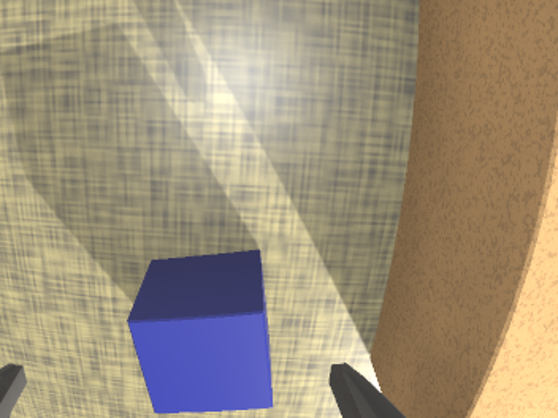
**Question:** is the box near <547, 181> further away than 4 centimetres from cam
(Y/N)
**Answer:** Y

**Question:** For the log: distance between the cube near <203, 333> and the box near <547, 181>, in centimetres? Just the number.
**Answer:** 10

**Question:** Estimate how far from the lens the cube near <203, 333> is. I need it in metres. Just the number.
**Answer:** 0.12

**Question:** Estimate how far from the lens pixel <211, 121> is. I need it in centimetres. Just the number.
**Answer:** 14

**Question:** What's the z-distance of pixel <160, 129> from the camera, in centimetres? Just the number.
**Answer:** 14

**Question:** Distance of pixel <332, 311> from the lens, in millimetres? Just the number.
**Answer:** 171

